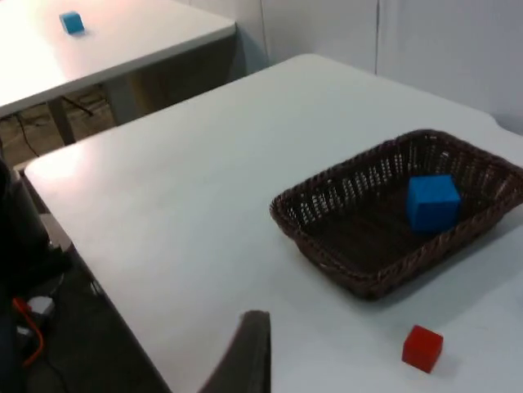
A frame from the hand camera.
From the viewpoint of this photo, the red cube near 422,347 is 19 inches away.
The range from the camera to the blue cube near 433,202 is 24 inches.
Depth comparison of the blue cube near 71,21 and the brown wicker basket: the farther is the blue cube.
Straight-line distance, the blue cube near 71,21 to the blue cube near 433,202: 50 inches.
